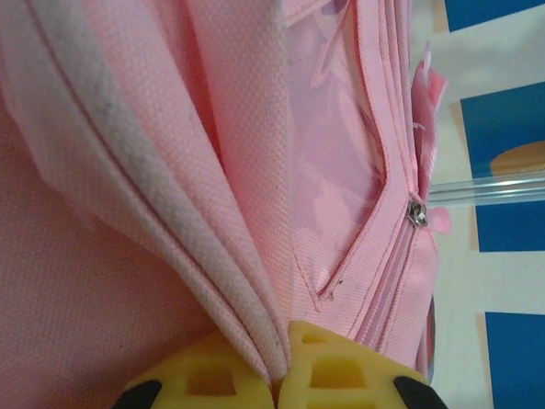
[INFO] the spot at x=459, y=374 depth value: 0.620 metres
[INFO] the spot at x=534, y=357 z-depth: 0.582 metres
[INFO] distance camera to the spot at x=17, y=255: 0.075 metres
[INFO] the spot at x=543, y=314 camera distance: 0.598 metres
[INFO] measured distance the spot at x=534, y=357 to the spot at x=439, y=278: 0.188 metres
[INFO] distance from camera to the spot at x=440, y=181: 0.719 metres
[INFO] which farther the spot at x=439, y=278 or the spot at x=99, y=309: The spot at x=439, y=278
